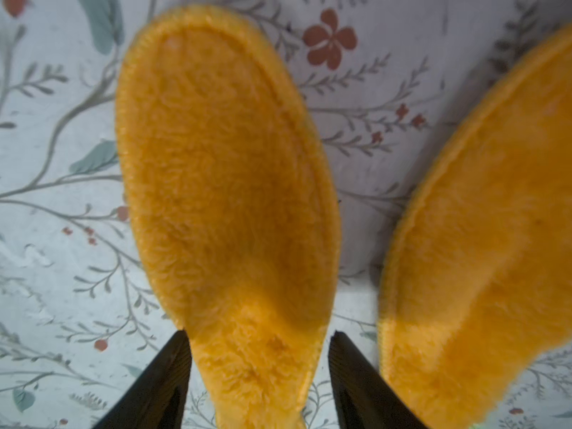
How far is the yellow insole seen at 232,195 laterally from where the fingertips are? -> Left 10 millimeters.
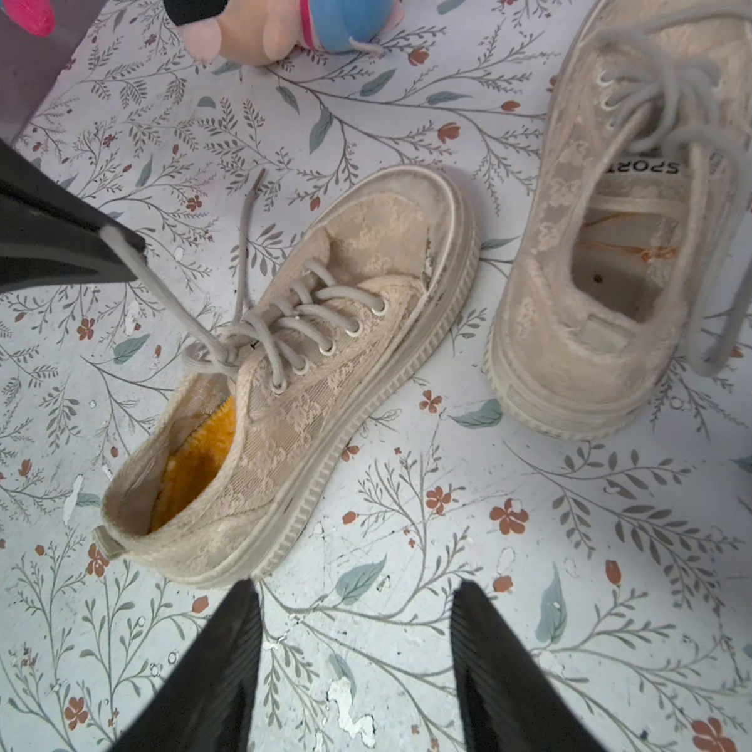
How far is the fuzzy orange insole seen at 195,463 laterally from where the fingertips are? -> Left 84 millimeters.
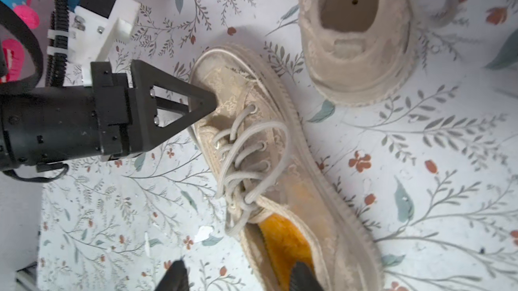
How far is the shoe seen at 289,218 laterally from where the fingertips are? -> Right 37 millimeters.
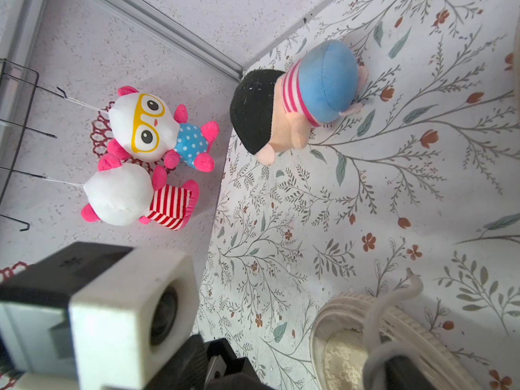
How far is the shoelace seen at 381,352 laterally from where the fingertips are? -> Right 32 millimeters.
